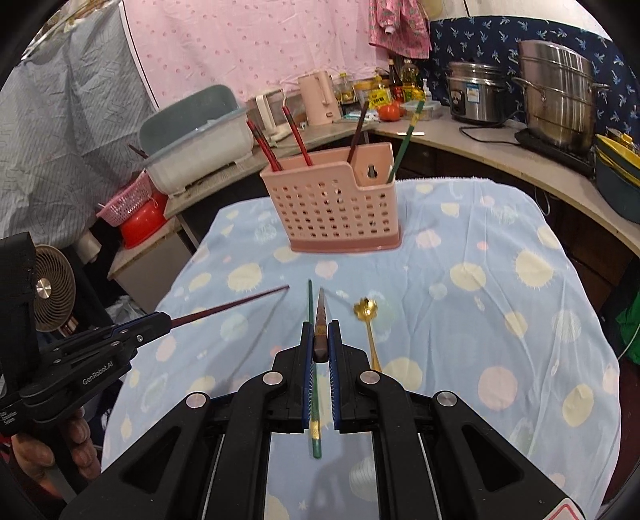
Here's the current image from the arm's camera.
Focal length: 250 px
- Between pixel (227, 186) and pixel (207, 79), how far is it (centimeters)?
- 51.7 centimeters
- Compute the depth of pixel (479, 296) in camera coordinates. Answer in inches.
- 10.2 inches
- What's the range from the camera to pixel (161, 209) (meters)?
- 0.783 meters
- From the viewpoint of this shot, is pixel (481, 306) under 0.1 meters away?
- No
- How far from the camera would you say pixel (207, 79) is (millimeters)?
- 709 millimeters
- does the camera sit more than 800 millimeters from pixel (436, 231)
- No
